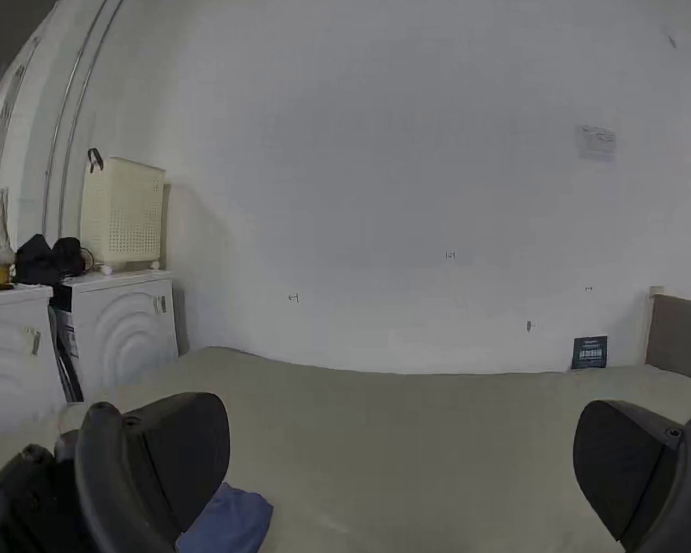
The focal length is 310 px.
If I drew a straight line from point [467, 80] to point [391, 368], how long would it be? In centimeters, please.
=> 118.9 cm
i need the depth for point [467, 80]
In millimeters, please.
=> 981 mm
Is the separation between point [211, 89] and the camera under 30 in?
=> No
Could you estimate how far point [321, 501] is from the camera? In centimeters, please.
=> 51.1 cm
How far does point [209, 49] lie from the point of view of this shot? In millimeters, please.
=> 1283 mm
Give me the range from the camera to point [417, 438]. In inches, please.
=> 28.4 in
